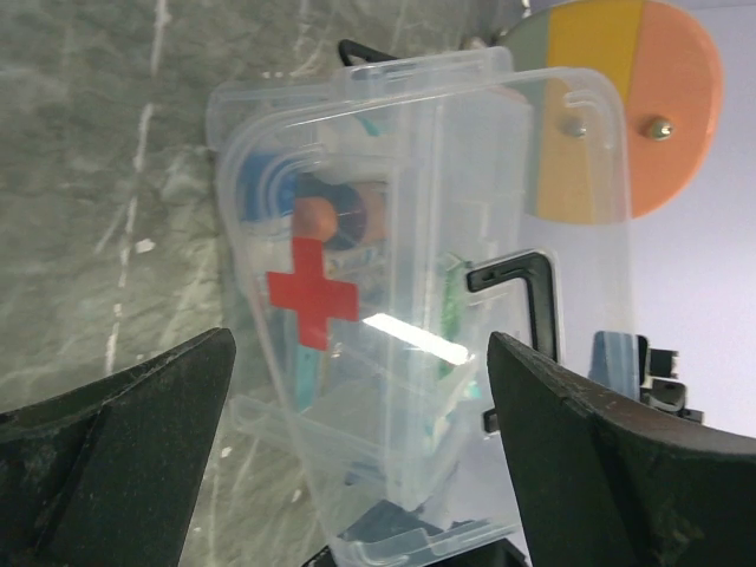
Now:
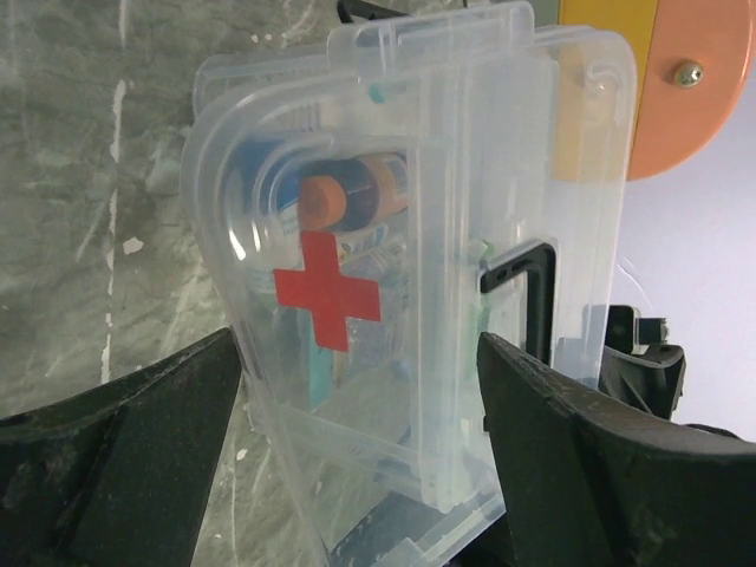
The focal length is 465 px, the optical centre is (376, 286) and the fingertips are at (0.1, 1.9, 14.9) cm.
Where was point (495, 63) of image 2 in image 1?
[472, 98]
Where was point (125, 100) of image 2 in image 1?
[151, 121]
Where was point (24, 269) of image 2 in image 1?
[51, 257]
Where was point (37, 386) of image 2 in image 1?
[49, 362]
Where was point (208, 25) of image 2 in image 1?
[227, 62]
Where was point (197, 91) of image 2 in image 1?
[212, 111]
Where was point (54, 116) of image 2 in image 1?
[91, 130]
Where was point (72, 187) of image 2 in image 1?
[99, 190]
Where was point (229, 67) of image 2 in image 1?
[241, 92]
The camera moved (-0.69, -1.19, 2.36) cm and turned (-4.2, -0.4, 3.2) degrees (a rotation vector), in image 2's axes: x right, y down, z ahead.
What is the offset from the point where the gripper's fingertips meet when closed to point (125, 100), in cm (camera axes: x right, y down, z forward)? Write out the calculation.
In image 1: (151, 121)
Lens distortion: small
Without the rotation = (151, 121) rotated by (4.2, 0.4, -3.2) degrees = (139, 95)
Parallax in x = 139 - 125 = 14 px
Pixels from centre = 139 - 376 = -237 px
Depth = (focal length * move right - pixels from centre * move ahead) / parallax = (465 * (-0.69) - (-237) * 2.36) / 14 = (-320.85 - (-559.32)) / 14 = 238.47 / 14 = 17.0 cm
Right of the camera ~ -9.3 cm
Down from the camera ~ -6.9 cm
From the fingertips = (right, down, depth) - fingertips = (-9.3, -6.9, 17.0) - (0.1, 1.9, 14.9) = (-9.4, -8.8, 2.1) cm
Between the fingers? no
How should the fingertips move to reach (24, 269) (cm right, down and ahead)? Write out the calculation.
In image 1: (51, 257)
Lens distortion: small
Without the rotation = (51, 257) rotated by (4.2, 0.4, -3.2) degrees = (52, 241)
Parallax in x = 52 - 24 = 28 px
Pixels from centre = 52 - 376 = -324 px
Depth = (focal length * move right - pixels from centre * move ahead) / parallax = (465 * (-0.69) - (-324) * 2.36) / 28 = (-320.85 - (-764.64)) / 28 = 443.79 / 28 = 15.8 cm
Right of the camera ~ -12.2 cm
Down from the camera ~ -0.6 cm
From the fingertips = (right, down, depth) - fingertips = (-12.2, -0.6, 15.8) - (0.1, 1.9, 14.9) = (-12.3, -2.5, 0.9) cm
Between the fingers? no
